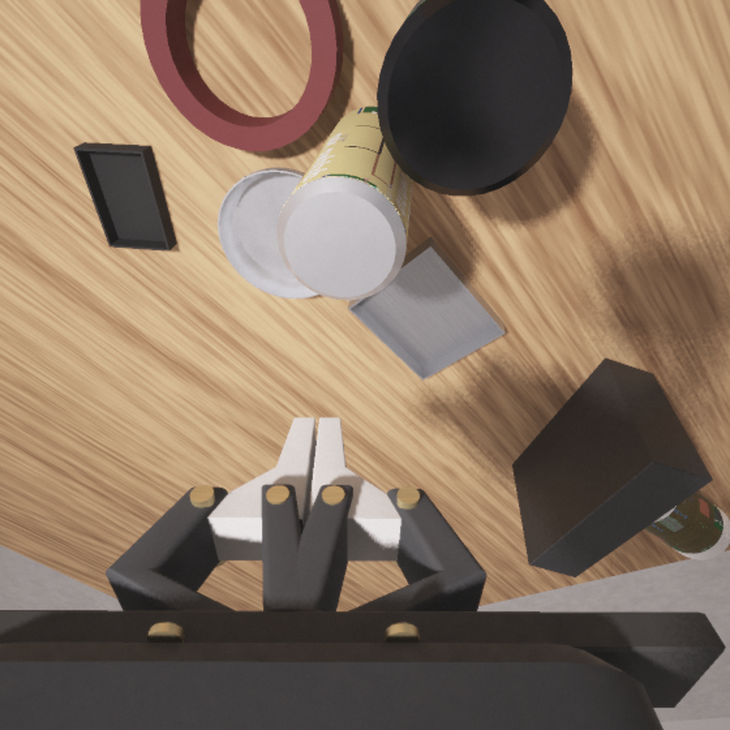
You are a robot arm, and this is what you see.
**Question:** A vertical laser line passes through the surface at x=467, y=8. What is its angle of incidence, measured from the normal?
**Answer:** 0 deg.

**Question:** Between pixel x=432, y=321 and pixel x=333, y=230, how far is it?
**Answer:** 192 mm.

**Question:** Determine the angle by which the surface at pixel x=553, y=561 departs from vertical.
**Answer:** 90 deg.

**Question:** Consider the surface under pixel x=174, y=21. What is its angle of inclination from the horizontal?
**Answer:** 90 deg.

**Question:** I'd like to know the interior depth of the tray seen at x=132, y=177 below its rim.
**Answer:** 11 mm.

